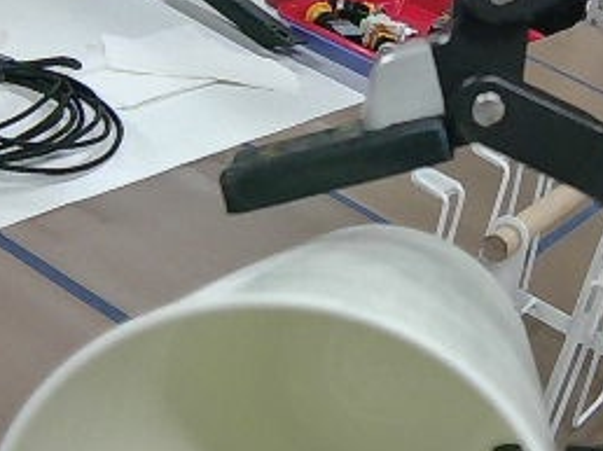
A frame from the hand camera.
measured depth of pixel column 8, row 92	1.032 metres
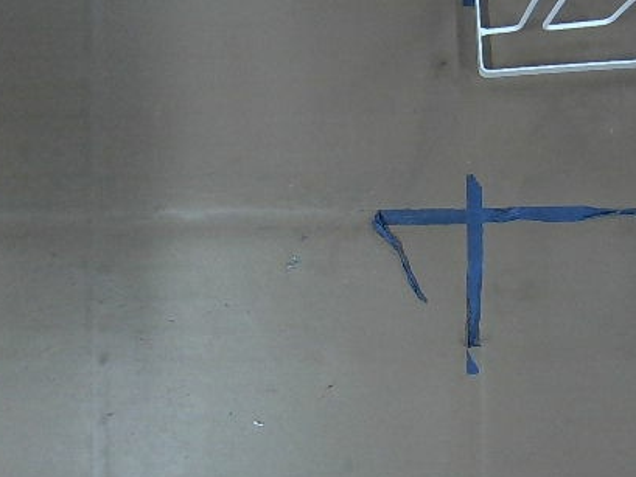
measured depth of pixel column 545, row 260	0.451 metres
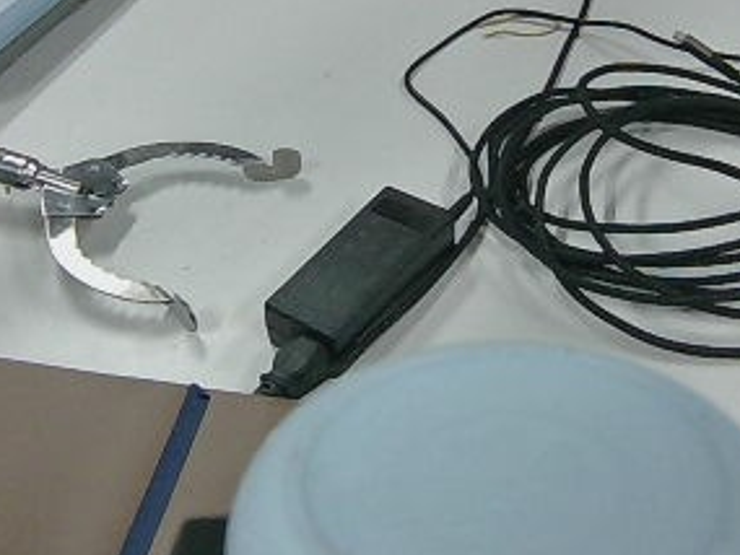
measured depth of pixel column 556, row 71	0.764 metres
